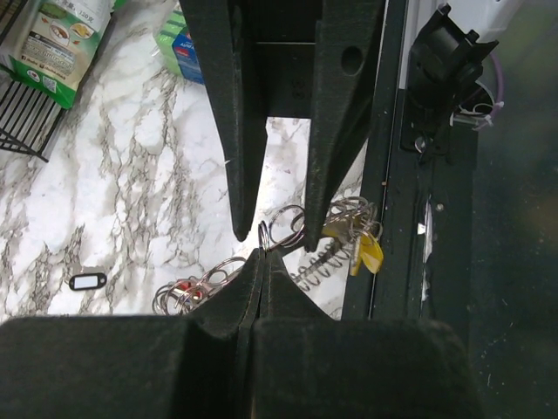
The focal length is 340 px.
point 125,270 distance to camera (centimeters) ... 46.2
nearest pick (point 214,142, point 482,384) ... point 482,384
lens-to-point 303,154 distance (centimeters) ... 51.2
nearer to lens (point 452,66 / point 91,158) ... point 452,66
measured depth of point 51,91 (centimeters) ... 49.0
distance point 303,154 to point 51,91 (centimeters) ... 37.9
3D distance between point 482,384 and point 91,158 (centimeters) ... 61.6
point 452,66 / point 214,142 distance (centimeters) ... 33.7
